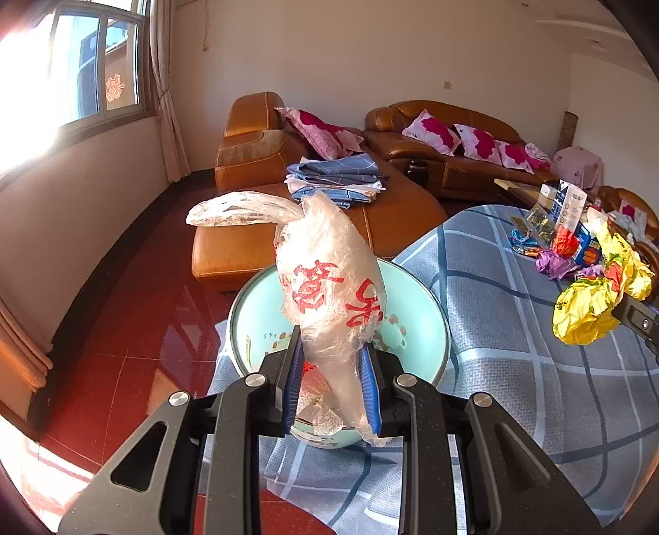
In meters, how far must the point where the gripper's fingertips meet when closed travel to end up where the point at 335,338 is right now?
0.025

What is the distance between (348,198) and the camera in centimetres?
87.9

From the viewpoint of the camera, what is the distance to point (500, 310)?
0.730 ft

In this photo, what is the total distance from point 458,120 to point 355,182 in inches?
77.96

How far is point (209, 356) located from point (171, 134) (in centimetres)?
207.1

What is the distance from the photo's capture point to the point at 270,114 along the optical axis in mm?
1160

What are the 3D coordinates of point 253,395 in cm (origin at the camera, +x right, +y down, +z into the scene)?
(-2.4, 3.9, 7.0)

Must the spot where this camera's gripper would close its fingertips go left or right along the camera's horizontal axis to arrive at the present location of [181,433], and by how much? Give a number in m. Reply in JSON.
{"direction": "left", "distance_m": 0.040}

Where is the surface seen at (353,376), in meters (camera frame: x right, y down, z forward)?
(0.011, 0.048, 0.107)

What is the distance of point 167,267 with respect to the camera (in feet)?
4.079

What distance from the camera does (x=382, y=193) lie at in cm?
97.1

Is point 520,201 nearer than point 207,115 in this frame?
Yes

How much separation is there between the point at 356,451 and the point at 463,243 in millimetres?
346

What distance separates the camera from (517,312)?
22.2 centimetres

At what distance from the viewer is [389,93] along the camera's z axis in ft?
6.857

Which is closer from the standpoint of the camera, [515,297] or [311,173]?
[515,297]

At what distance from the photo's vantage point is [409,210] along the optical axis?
35.59 inches

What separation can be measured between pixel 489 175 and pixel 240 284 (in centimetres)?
204.7

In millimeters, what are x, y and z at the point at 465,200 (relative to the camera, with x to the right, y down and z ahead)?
(1159, -599, 1907)

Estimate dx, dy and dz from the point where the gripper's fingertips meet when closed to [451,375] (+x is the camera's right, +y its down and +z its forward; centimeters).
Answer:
(11.6, 6.6, 7.9)

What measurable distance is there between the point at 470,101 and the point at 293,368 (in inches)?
128.82

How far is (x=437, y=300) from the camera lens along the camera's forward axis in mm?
257

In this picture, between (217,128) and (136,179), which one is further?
(217,128)

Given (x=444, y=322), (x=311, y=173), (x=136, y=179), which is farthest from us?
(x=136, y=179)

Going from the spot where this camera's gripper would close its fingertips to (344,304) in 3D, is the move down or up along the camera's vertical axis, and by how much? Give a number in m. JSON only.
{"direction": "up", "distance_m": 0.020}

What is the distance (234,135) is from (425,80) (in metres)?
2.188

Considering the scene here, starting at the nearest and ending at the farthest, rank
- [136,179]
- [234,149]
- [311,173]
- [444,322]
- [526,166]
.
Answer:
[444,322] → [311,173] → [234,149] → [136,179] → [526,166]
